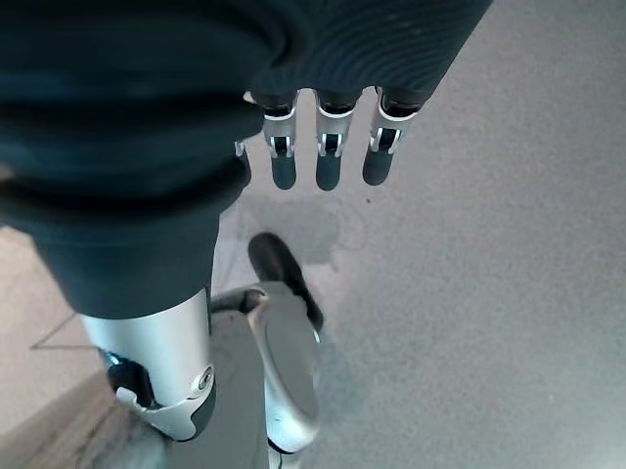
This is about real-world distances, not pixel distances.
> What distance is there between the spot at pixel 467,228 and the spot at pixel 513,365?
Just about 9.4 in.
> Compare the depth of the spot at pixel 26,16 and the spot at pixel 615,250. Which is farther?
I'd go with the spot at pixel 615,250.
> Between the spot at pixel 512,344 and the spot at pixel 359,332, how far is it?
They're about 9.8 in apart.
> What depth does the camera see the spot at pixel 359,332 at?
About 20.8 in from the camera.
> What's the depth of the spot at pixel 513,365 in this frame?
Estimated at 20.0 in.
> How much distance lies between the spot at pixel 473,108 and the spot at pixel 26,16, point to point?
About 24.8 in, straight-line.
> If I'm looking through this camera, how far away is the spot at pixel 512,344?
I'd estimate 20.1 in.
